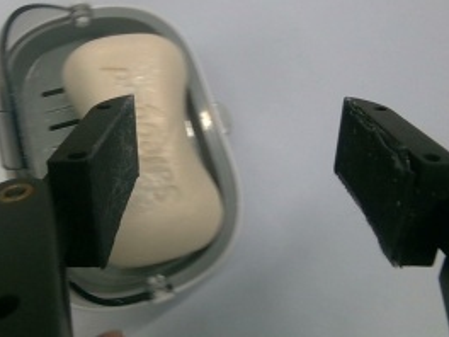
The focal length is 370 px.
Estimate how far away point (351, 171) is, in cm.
10.3
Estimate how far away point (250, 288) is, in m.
0.177
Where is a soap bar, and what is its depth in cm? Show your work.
Pixel: (119, 65)
Endpoints: (115, 36), (171, 257)
Apparent size = √((171 − 115)² + (257 − 36)²) = 228 px
True size ≈ 9.1 cm
Distance from the camera = focal length × true size ÷ apparent size = 370 × 9.1 ÷ 228 = 14.8 cm
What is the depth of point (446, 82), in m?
0.214
